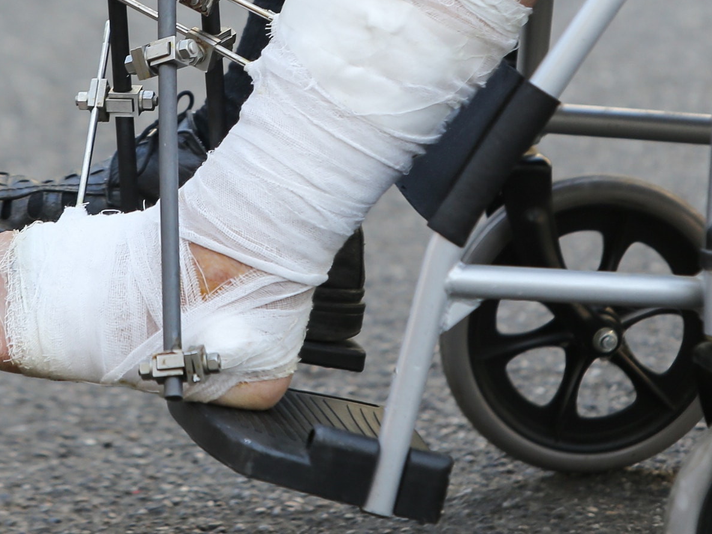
- camera-to-black fixator rod @ (166, 78) distance: 4 ft
